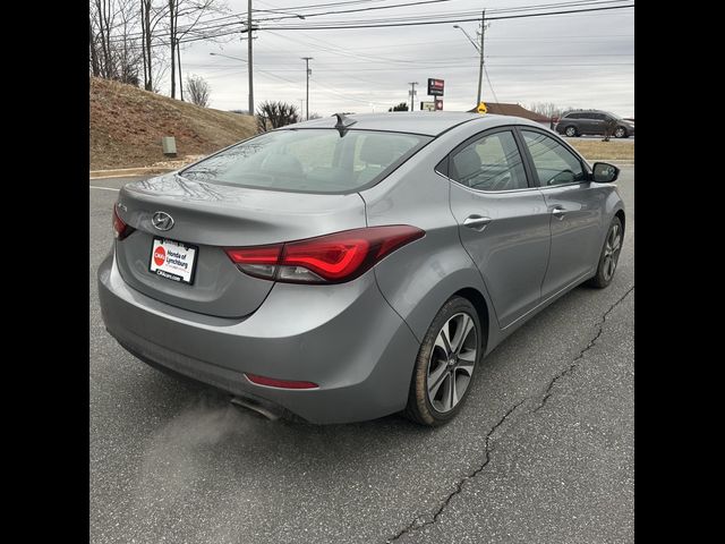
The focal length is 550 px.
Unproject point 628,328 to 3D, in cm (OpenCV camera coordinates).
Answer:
(196, 41, 404)

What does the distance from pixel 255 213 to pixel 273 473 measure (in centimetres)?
112

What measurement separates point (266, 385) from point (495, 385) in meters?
1.56

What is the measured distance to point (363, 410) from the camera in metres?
2.23

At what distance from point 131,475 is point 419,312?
1409mm

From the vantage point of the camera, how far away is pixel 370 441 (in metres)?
2.59

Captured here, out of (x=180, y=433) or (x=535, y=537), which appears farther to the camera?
(x=180, y=433)

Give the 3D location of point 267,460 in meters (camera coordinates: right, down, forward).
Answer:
(-0.42, 0.84, 2.44)

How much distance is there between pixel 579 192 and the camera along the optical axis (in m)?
3.94

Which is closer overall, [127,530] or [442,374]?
[127,530]

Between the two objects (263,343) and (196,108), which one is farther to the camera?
(196,108)

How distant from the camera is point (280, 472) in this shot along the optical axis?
2369mm

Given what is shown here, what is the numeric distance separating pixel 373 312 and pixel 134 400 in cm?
156

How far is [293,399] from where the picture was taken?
2111 mm

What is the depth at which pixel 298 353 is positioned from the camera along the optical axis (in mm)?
2039

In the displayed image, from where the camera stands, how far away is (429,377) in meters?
2.53

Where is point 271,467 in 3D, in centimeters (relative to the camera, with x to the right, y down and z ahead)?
(-40, 85, 239)

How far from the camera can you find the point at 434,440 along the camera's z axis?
8.55ft

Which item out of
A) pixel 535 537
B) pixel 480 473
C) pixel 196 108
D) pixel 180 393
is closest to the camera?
pixel 535 537

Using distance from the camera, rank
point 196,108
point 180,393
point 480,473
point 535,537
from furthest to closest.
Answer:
point 196,108 → point 180,393 → point 480,473 → point 535,537

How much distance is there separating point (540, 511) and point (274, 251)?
57.1 inches

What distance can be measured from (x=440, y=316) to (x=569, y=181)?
204cm

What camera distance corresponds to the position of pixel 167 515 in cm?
211
